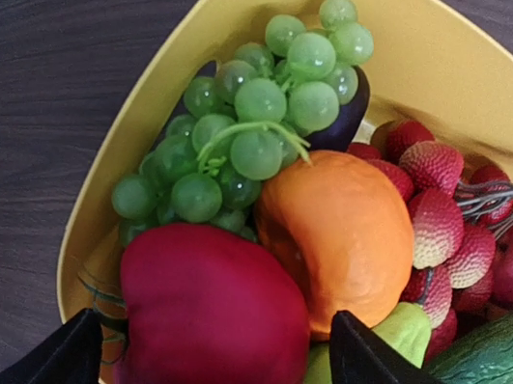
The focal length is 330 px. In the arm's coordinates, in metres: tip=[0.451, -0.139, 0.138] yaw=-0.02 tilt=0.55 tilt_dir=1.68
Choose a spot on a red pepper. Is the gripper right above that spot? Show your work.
Red pepper: pixel (213, 312)
Spot straight below the gripper: (215, 330)
Error right in the picture ≈ 0.001 m
Error up in the picture ≈ 0.013 m
Picture right, in the arm's axes = (cos(yaw), sin(yaw)) = (cos(-0.02), sin(-0.02)) = (1.000, -0.020)
Picture up, in the arm's axes = (-sin(yaw), cos(yaw)) = (0.020, 1.000)
Move = error right * picture right + error up * picture up = 0.001 * (1.000, -0.020) + 0.013 * (0.020, 1.000) = (0.001, 0.013) m
New position = tip + move = (0.451, -0.139) + (0.001, 0.013) = (0.452, -0.126) m
Length of the move = sqrt(0.001^2 + 0.013^2) = 0.013 m
Lined up (within 0.02 m)? 0.013 < 0.02, so yes
